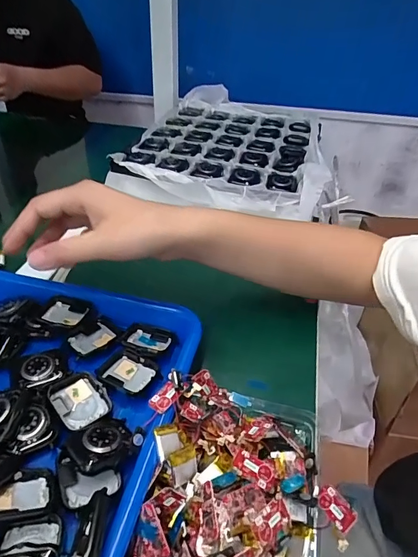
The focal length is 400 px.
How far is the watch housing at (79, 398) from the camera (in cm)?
29.7
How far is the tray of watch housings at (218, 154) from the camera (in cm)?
56.1
